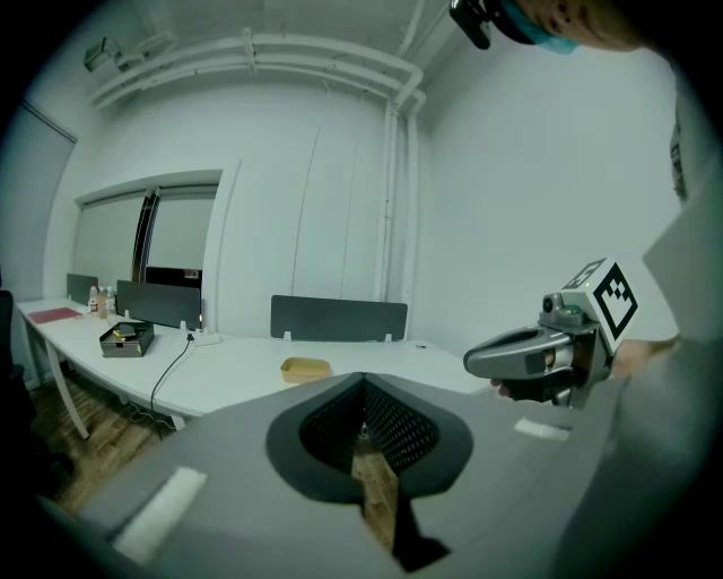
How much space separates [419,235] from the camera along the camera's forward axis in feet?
3.83

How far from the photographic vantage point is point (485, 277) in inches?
31.47

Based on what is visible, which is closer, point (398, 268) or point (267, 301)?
point (267, 301)

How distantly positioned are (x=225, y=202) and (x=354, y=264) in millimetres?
913

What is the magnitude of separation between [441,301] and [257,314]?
3.832 ft

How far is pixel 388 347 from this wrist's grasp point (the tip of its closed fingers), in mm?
906

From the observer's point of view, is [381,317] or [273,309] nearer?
[273,309]

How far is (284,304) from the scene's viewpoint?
0.86m

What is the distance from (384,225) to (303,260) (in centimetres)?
56.0

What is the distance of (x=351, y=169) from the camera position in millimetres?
1074

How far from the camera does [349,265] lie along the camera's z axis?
109.3cm

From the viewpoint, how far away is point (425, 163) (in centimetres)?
121.1

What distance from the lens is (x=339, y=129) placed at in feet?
3.39

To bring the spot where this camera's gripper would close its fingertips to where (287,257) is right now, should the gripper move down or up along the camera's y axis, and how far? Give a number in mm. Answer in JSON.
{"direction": "up", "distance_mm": 240}

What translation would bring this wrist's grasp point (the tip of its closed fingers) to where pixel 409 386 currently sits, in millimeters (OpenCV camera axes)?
(19, 2, -24)

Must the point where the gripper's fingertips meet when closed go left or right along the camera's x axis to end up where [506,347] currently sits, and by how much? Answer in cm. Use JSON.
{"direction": "right", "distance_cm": 13.4}

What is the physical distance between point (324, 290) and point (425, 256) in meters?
0.74

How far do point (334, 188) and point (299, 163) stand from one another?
0.995 ft

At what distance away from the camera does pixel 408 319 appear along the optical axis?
3.702 feet

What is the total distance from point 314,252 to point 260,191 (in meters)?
0.54

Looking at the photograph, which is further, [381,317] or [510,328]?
[381,317]

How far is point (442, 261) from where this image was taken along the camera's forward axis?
109.5 cm

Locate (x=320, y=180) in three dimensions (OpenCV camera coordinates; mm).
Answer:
(-272, -722, 1015)

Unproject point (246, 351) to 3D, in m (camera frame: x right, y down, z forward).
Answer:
(-0.527, 0.292, 0.678)

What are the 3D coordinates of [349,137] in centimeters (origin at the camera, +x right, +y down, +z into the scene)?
(-8.7, -116.0, 105.8)

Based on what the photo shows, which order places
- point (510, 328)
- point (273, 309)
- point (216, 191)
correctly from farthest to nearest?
1. point (216, 191)
2. point (273, 309)
3. point (510, 328)

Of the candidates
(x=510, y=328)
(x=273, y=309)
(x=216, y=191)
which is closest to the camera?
(x=510, y=328)
